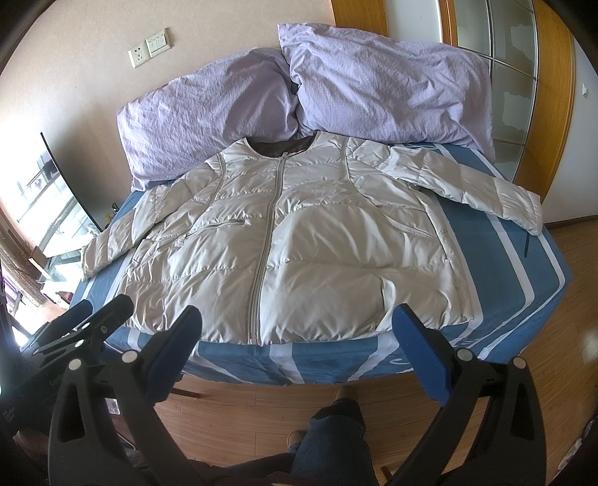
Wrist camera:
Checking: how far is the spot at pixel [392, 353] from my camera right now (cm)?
25.4 cm from the camera.
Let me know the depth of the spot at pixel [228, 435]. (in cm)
73.1 cm or so.
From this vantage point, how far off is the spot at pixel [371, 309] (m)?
The camera is 0.205 m from the spot at pixel [371, 309].
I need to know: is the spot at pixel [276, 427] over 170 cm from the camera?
No
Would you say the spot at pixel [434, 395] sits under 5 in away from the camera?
Yes
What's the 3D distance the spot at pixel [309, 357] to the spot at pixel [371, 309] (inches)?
Looks like 3.8 in.
